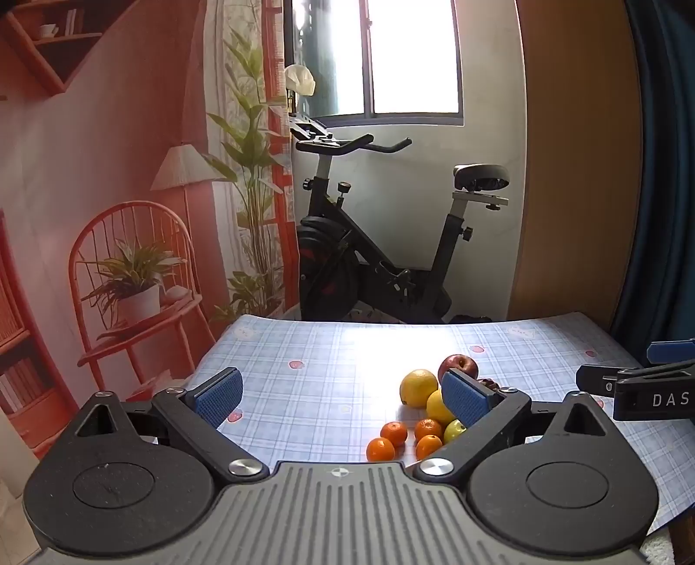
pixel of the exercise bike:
column 362, row 245
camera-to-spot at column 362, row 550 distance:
0.040 m
